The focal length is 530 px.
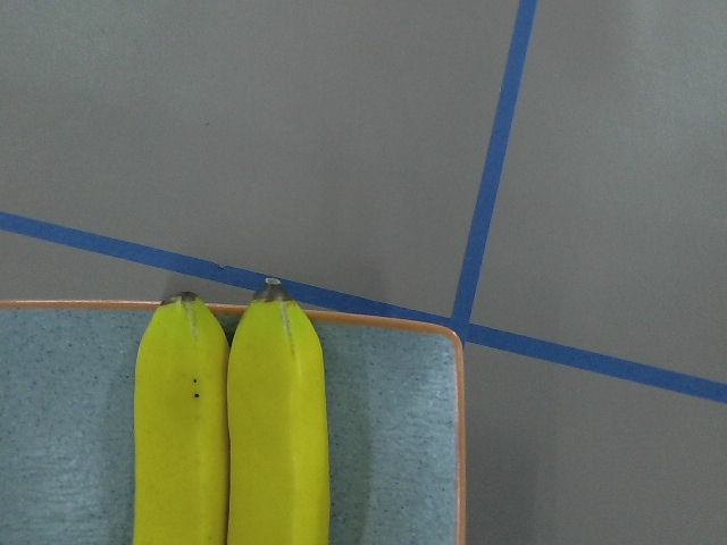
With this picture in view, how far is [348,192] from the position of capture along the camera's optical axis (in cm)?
29.7

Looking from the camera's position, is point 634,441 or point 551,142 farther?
point 551,142

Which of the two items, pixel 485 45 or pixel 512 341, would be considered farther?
pixel 485 45

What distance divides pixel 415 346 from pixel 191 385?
0.295ft

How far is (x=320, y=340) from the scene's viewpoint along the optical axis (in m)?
0.23

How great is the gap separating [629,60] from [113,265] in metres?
0.32

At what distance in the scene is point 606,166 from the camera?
11.63 inches

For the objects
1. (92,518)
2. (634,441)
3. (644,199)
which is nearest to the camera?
(92,518)

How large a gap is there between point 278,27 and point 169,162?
0.10 meters

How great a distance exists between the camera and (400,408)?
221 mm

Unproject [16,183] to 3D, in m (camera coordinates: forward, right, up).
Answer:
(0.303, -0.200, 0.053)

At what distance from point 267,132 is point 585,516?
0.876 ft

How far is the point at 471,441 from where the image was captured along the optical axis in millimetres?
274

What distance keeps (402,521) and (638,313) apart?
0.549ft

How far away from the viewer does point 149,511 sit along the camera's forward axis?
0.674 ft

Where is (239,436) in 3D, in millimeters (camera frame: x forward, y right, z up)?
(206, -49, -63)

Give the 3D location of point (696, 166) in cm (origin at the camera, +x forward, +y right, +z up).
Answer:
(29.4, 18.7, 6.1)

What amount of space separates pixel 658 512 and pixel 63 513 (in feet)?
0.92

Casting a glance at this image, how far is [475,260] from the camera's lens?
28.9cm

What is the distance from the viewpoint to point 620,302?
0.930 feet

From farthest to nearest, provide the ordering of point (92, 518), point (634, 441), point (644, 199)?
point (644, 199) → point (634, 441) → point (92, 518)

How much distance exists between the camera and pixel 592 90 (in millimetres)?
303

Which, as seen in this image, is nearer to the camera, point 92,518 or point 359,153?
point 92,518
